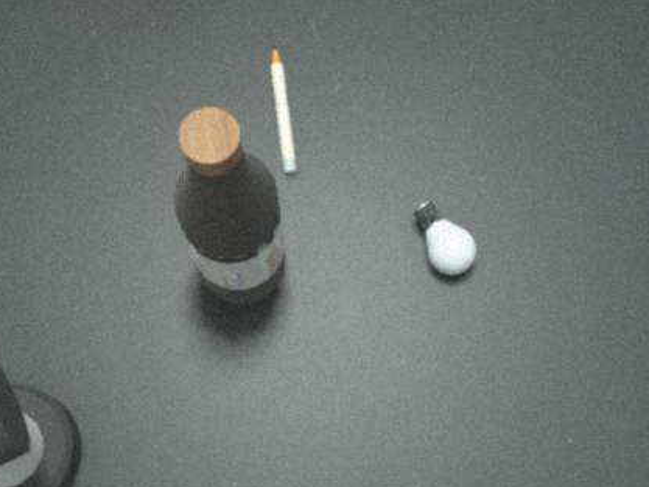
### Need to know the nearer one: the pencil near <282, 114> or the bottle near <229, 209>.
the bottle

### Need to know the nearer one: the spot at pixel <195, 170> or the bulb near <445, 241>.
the spot at pixel <195, 170>

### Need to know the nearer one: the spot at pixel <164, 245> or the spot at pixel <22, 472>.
the spot at pixel <22, 472>

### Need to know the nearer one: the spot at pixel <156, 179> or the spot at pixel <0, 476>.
the spot at pixel <0, 476>

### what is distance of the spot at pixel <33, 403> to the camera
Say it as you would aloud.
sixty-seven centimetres

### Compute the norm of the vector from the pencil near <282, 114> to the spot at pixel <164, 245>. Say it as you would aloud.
thirteen centimetres

